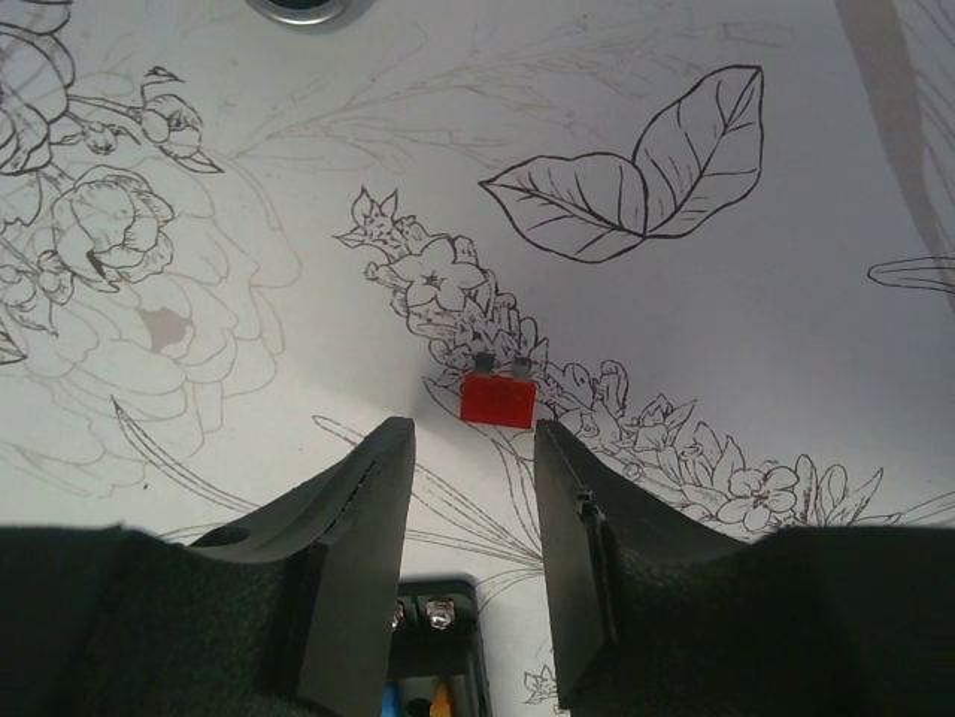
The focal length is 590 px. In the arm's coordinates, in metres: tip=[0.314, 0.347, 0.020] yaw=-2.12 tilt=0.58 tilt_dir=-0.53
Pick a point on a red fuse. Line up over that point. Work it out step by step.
Red fuse: pixel (493, 399)
Spot straight below the gripper: (461, 424)
Error right in the picture ≈ 0.008 m
Error up in the picture ≈ 0.007 m
Picture right, in the arm's axes = (cos(yaw), sin(yaw)) = (cos(-2.12), sin(-2.12)) = (-0.522, -0.853)
Picture up, in the arm's axes = (-sin(yaw), cos(yaw)) = (0.853, -0.522)
Move = error right × picture right + error up × picture up = 0.008 × (-0.522, -0.853) + 0.007 × (0.853, -0.522) = (0.002, -0.010) m
New position = tip + move = (0.314, 0.347) + (0.002, -0.010) = (0.316, 0.337) m
Distance to move = √(0.002² + (-0.010)²) = 0.010 m
Lined up before the move (within 0.02 m)? 0.010 < 0.02, so yes
